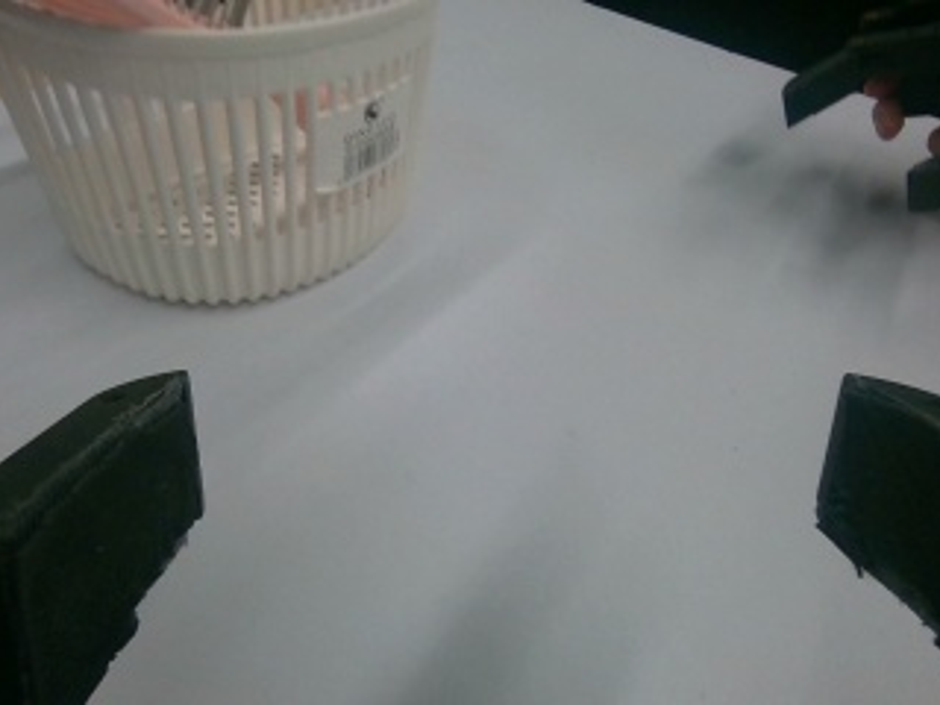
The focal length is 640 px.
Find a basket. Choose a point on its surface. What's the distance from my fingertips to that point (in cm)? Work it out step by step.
Where the fingertips would meet: at (507, 395), depth ≈ 11.4 cm
Basket: at (204, 139), depth ≈ 18.6 cm
Forward = object depth - fingertip depth = 18.6 - 11.4 = 7.2 cm
Right of the fingertips ≈ -8.2 cm
Down from the fingertips ≈ -7.0 cm
Total distance = √(forward² + right² + down²) = √(7.2² + (-8.2)² + (-7.0)²) = 13.0 cm
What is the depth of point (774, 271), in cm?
31.0
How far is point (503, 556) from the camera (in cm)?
18.6
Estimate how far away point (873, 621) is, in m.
0.186
